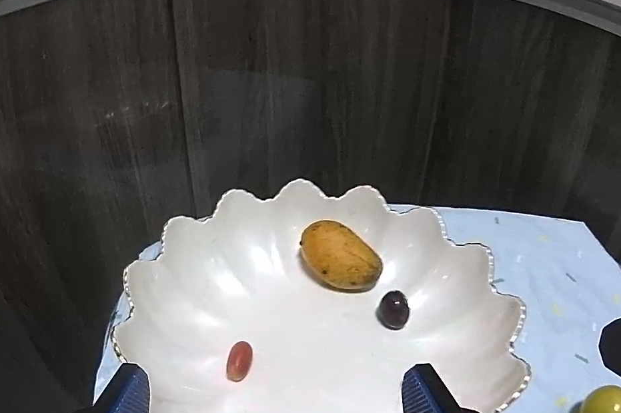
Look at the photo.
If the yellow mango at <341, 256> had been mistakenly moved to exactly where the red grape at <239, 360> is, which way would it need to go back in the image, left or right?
Right.
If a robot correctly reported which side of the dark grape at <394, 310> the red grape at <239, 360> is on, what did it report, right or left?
Left.
